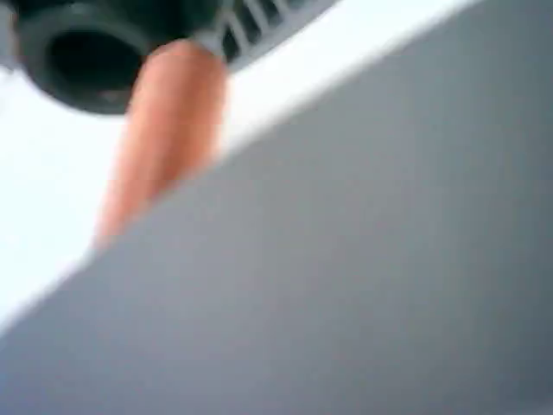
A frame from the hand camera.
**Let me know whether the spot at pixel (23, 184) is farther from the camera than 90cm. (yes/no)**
no

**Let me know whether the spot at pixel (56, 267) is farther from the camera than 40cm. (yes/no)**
no

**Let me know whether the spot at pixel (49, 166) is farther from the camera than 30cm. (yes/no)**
yes

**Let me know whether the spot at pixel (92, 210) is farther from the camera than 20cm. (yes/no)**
yes

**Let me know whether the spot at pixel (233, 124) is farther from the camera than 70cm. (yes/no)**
no

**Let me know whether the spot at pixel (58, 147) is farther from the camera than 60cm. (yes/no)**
no

